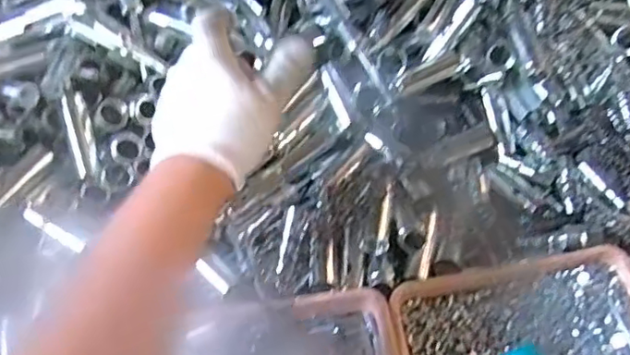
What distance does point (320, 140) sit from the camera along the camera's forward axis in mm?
539

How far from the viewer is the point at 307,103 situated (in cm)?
55.1

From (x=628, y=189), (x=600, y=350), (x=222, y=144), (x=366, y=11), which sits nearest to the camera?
(x=222, y=144)

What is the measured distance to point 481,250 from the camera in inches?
20.04

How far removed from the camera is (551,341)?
17.48 inches

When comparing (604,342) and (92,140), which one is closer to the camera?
(604,342)

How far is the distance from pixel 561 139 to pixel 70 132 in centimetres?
44.2

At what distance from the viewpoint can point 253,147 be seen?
365 mm

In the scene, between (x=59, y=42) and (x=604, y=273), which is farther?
(x=59, y=42)

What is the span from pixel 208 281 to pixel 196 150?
0.560ft

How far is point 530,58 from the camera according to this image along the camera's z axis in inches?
20.25

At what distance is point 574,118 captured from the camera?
53.7cm

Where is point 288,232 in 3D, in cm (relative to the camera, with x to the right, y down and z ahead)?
(-2.3, 4.9, 50.1)

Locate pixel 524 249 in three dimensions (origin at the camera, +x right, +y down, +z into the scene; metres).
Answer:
(0.185, 0.064, 0.498)

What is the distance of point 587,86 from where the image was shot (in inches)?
20.75

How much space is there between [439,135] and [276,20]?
0.190 meters

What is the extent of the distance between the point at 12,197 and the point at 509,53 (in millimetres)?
451

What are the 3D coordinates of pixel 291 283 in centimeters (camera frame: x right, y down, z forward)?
(-2.0, 9.1, 48.6)

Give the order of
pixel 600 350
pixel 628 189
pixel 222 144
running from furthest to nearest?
pixel 628 189, pixel 600 350, pixel 222 144

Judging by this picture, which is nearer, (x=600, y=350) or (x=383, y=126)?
(x=600, y=350)

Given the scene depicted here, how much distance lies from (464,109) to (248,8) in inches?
8.71

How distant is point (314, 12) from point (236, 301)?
26.8 centimetres

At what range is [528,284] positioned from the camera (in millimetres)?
468
